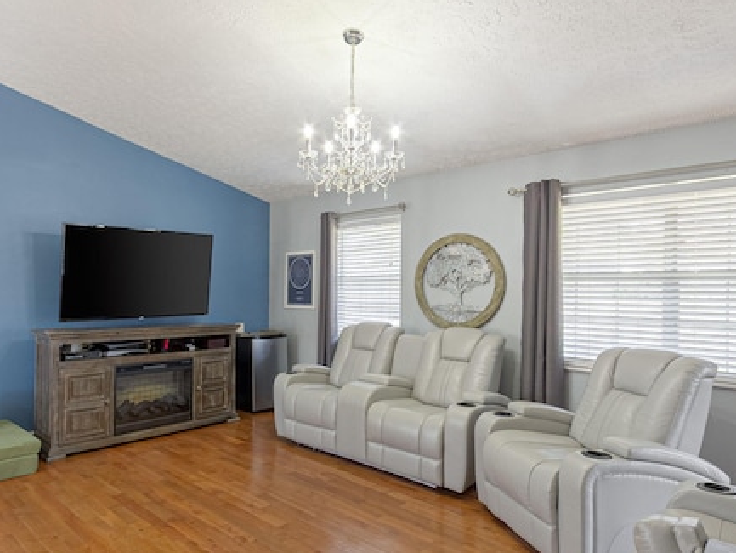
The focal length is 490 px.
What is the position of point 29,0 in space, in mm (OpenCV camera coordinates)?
(-2039, -1655, 2832)

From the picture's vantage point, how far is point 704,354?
350 cm

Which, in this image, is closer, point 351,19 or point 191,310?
point 351,19

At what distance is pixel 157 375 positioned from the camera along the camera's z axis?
14.7 feet

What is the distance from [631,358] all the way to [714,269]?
3.07ft

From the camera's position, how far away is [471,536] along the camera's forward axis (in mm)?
2796

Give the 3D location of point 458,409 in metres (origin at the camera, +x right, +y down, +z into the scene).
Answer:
(0.61, 0.92, 3.46)

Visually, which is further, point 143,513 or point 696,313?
point 696,313

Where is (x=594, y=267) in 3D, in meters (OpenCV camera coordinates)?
(1.73, -0.06, 3.99)

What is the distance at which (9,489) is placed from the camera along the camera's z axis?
3141 mm

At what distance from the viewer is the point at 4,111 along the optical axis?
12.9 ft

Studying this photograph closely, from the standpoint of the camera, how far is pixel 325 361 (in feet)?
17.5

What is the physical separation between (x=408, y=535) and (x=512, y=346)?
2.01m

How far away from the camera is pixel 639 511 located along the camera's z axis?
2483 mm

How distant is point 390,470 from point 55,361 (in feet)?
9.11

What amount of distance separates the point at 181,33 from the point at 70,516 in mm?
3028

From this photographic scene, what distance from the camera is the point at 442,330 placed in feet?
14.2

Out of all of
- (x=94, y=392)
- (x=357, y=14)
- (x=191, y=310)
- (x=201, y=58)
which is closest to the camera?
(x=357, y=14)

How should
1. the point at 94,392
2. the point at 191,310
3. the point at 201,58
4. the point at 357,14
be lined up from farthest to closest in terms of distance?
the point at 191,310, the point at 94,392, the point at 201,58, the point at 357,14

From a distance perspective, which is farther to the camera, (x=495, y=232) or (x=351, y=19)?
(x=495, y=232)

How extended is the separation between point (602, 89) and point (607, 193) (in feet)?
3.18

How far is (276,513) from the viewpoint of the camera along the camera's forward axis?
9.71 feet

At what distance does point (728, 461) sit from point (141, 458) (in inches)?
165
